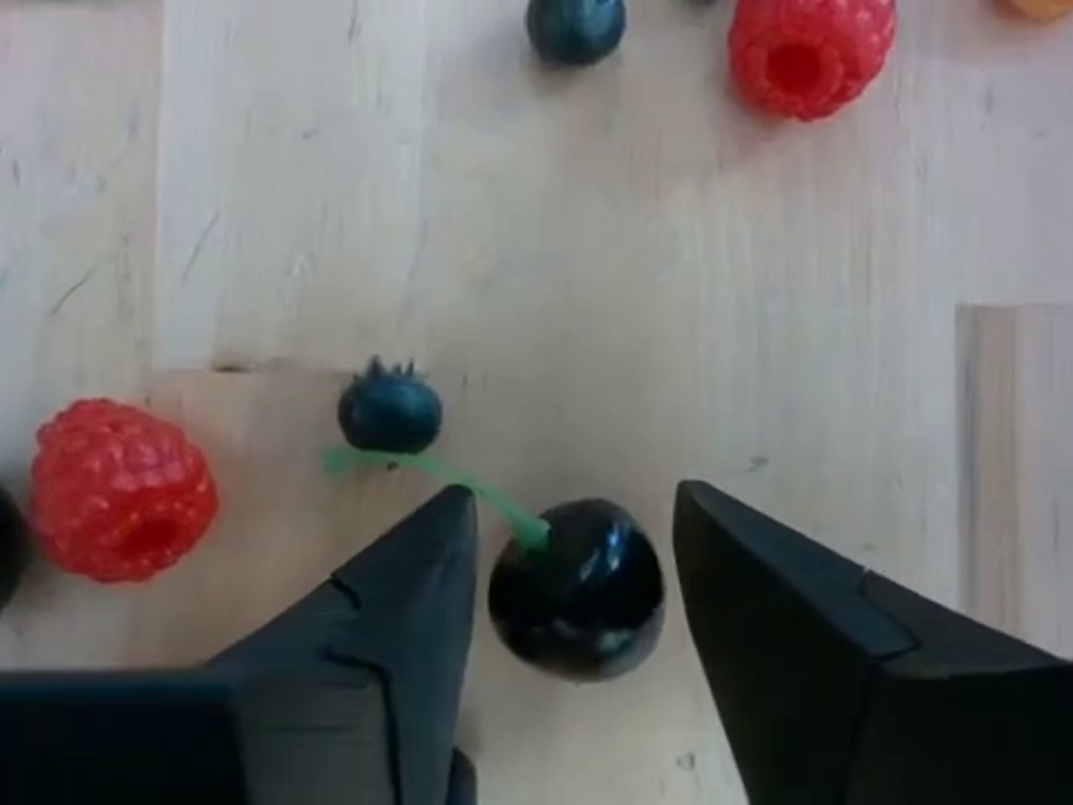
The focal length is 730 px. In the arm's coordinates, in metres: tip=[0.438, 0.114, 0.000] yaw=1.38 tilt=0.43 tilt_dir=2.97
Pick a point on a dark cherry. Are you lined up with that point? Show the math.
Dark cherry: at (575, 586)
Spot straight below the gripper: (592, 525)
Error right in the picture ≈ -0.004 m
Error up in the picture ≈ -0.007 m
Picture right, in the arm's axes = (cos(yaw), sin(yaw)) = (cos(1.38), sin(1.38)) = (0.190, 0.982)
Picture up, in the arm's axes = (-sin(yaw), cos(yaw)) = (-0.982, 0.190)
Move = error right * picture right + error up * picture up = -0.004 * (0.190, 0.982) + (-0.007) * (-0.982, 0.190) = (0.006, -0.005) m
Target = tip + move = (0.438, 0.114) + (0.006, -0.005) = (0.444, 0.109) m
Length of the move = sqrt(0.006^2 + (-0.005)^2) = 0.008 m
Lined up (within 0.02 m)? 0.008 < 0.02, so yes
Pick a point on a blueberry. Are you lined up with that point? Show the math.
Blueberry: at (387, 408)
Spot straight below the gripper: (592, 525)
Error right in the picture ≈ -0.031 m
Error up in the picture ≈ 0.018 m
Picture right, in the arm's axes = (cos(yaw), sin(yaw)) = (cos(1.38), sin(1.38)) = (0.190, 0.982)
Picture up, in the arm's axes = (-sin(yaw), cos(yaw)) = (-0.982, 0.190)
Move = error right * picture right + error up * picture up = -0.031 * (0.190, 0.982) + 0.018 * (-0.982, 0.190) = (-0.024, -0.027) m
Target = tip + move = (0.438, 0.114) + (-0.024, -0.027) = (0.414, 0.087) m
Length of the move = sqrt((-0.024)^2 + (-0.027)^2) = 0.036 m
Lined up (within 0.02 m)? 0.036 >= 0.02, so no
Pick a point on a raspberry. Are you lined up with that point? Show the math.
Raspberry: at (126, 490)
Spot straight below the gripper: (592, 525)
Error right in the picture ≈ -0.063 m
Error up in the picture ≈ 0.006 m
Picture right, in the arm's axes = (cos(yaw), sin(yaw)) = (cos(1.38), sin(1.38)) = (0.190, 0.982)
Picture up, in the arm's axes = (-sin(yaw), cos(yaw)) = (-0.982, 0.190)
Move = error right * picture right + error up * picture up = -0.063 * (0.190, 0.982) + 0.006 * (-0.982, 0.190) = (-0.018, -0.061) m
Target = tip + move = (0.438, 0.114) + (-0.018, -0.061) = (0.420, 0.053) m
Length of the move = sqrt((-0.018)^2 + (-0.061)^2) = 0.064 m
Lined up (within 0.02 m)? 0.064 >= 0.02, so no
